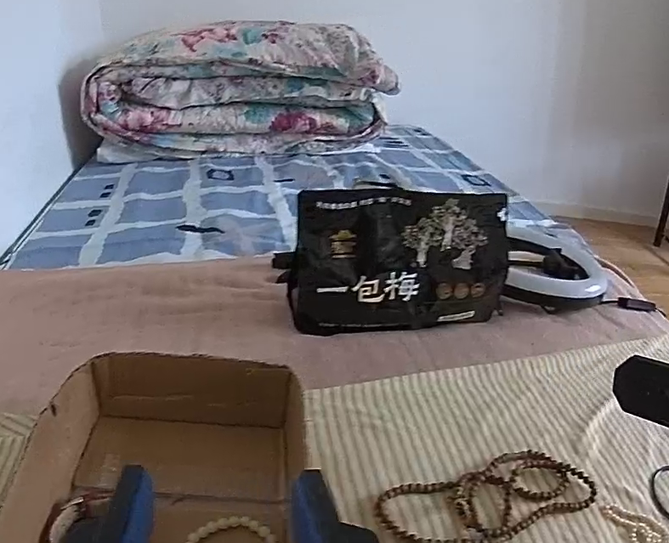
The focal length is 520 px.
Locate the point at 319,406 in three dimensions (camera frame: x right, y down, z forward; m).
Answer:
(-0.011, 0.113, 0.434)

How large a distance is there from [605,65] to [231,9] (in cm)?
143.1

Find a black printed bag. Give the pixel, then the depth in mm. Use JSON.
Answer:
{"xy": [399, 273], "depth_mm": 541}

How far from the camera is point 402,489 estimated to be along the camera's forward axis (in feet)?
1.165

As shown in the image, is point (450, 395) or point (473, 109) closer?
point (450, 395)

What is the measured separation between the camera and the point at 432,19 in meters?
1.627

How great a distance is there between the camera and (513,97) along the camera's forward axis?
5.908 feet

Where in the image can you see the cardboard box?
(293,444)

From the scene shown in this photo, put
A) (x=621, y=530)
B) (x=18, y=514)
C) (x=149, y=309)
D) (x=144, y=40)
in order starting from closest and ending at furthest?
1. (x=18, y=514)
2. (x=621, y=530)
3. (x=149, y=309)
4. (x=144, y=40)

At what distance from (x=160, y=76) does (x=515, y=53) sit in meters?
1.283

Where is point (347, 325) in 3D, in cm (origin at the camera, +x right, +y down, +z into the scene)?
(1.3, 5.6, 54.4)

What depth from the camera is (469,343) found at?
0.550 m

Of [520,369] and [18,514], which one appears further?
[520,369]

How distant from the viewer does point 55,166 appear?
3.305 ft

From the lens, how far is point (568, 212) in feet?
6.756

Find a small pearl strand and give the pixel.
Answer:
(646, 541)

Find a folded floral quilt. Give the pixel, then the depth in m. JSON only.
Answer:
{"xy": [238, 90], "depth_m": 1.162}

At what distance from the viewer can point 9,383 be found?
0.412m

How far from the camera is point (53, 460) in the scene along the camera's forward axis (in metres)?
0.298

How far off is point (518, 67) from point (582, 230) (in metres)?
0.671

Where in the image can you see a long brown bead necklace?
(484, 500)

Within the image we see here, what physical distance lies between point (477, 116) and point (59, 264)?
5.136 feet
